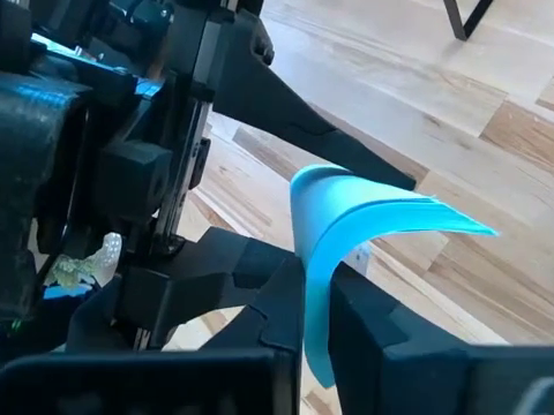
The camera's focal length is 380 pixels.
Seen from the camera, the point at x=187, y=217 lies at a depth of 0.50 m.
The depth at the point at x=382, y=58 is 0.38 m.
Of the point at x=517, y=223 and the point at x=373, y=359, the one farther from the camera is the point at x=517, y=223.
As for the point at x=481, y=240 and the point at x=342, y=134, the farther away is the point at x=481, y=240.
